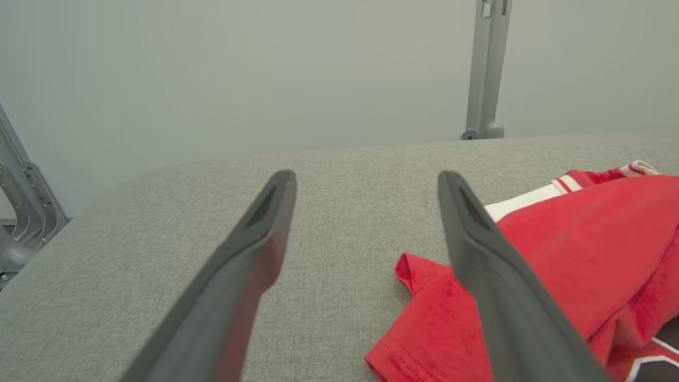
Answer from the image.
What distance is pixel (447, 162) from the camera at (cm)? 39.0 cm
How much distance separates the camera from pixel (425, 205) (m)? 0.324 m
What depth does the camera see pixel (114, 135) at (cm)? 76.7 cm
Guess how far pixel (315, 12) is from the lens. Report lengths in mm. 623 mm
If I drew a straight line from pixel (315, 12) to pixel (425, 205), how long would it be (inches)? 18.3 in
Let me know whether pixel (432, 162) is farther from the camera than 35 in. No
